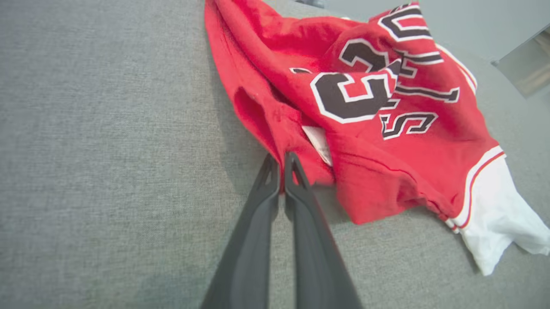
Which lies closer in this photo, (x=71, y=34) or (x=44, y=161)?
(x=44, y=161)

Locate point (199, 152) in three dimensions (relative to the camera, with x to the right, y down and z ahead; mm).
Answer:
(-53, 4, 148)

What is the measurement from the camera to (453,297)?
16.3cm

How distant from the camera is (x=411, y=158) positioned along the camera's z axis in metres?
0.18

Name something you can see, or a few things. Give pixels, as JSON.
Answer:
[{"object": "garment", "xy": [365, 141]}]

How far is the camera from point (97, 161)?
12.8 centimetres

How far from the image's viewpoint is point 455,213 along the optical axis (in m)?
0.18

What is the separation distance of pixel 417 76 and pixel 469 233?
147mm

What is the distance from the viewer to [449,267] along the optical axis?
0.558 ft

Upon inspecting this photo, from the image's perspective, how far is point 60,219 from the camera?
0.361ft

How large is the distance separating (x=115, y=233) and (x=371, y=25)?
0.21 m

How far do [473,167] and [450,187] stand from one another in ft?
0.17

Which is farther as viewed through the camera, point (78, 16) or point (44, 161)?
point (78, 16)

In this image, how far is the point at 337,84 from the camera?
13.7 cm

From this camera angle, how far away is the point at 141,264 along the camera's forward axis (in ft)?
0.37

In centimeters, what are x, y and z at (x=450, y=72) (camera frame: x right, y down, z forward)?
(13.6, -5.8, 15.7)

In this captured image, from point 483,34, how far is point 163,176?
47.52 inches

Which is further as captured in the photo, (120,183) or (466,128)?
(466,128)
